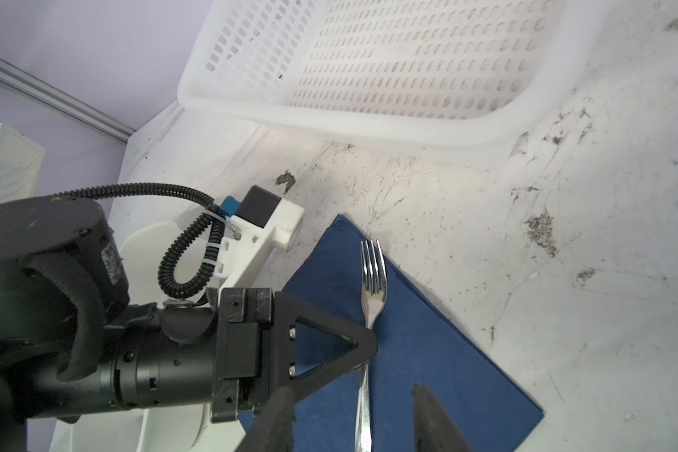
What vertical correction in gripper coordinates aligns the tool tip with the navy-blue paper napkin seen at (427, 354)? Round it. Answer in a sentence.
The TCP, moving up or down in the tool frame to center on the navy-blue paper napkin seen at (427, 354), needs to go 7 cm down.
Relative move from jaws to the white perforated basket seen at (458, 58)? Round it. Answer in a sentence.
The fingertips will meet the white perforated basket seen at (458, 58) after a gripper-frame move of 10 cm to the right, 10 cm up and 22 cm forward.
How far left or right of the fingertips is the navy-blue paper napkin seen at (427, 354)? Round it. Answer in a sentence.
The lateral offset of the navy-blue paper napkin from the gripper fingertips is 6 cm to the right.
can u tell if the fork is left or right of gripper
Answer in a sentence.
Relative to the end effector, the fork falls on the right.
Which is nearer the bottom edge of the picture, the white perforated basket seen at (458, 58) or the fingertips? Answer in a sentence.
The fingertips are nearer the bottom of the picture than the white perforated basket seen at (458, 58).
